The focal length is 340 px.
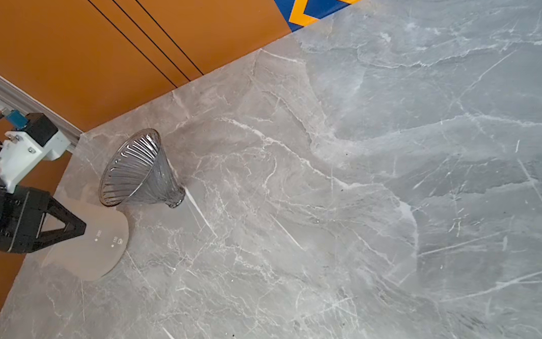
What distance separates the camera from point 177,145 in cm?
59.2

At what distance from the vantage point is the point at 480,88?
0.33m

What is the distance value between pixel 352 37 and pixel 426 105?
17.1cm

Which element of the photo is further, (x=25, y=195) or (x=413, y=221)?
(x=25, y=195)

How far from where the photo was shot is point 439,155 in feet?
1.03

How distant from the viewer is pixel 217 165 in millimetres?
501

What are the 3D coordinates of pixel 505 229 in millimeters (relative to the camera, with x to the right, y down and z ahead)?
(184, 44, 252)

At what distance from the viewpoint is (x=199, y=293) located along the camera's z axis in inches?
15.67

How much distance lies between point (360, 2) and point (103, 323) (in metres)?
0.55

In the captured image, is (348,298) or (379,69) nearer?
(348,298)

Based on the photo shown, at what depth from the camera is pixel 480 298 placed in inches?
9.40

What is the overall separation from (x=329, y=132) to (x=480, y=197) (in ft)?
0.60

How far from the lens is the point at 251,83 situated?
1.836 feet

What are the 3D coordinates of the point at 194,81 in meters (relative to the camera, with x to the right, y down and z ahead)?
(-0.141, -0.154, 0.673)

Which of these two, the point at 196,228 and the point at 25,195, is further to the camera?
the point at 196,228

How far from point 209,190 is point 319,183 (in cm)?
17.4

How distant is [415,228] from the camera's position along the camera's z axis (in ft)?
0.96

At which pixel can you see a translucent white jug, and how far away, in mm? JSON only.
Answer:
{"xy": [95, 242], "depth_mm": 567}
